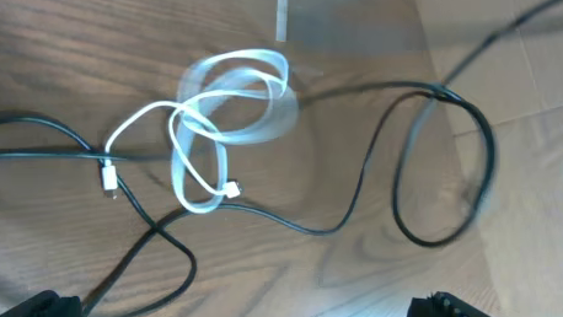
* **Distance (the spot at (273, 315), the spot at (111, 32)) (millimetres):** 300
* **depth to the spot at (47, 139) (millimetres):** 269
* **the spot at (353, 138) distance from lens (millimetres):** 587
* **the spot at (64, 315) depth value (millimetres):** 80
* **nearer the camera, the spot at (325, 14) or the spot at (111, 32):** spot at (111, 32)
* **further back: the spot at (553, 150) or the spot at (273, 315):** spot at (553, 150)
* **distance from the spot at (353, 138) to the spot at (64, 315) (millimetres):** 532
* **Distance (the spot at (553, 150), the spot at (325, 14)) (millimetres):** 522
